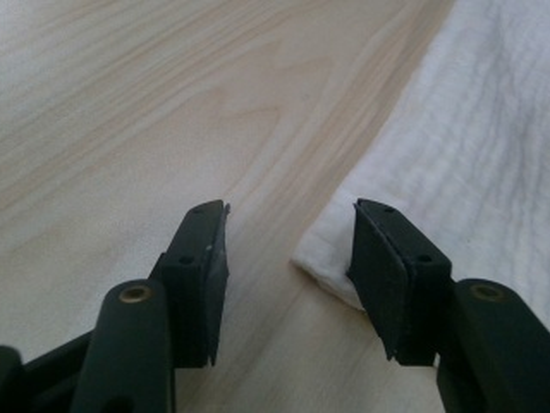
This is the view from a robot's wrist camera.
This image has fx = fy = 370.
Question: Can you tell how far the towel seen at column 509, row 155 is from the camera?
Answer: Roughly 17.0 centimeters

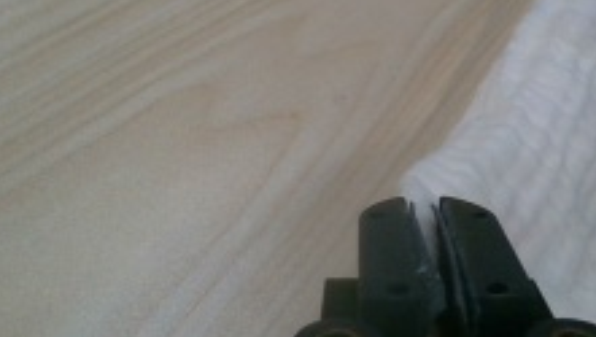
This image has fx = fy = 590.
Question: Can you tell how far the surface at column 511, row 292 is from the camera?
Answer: Roughly 7.3 centimeters

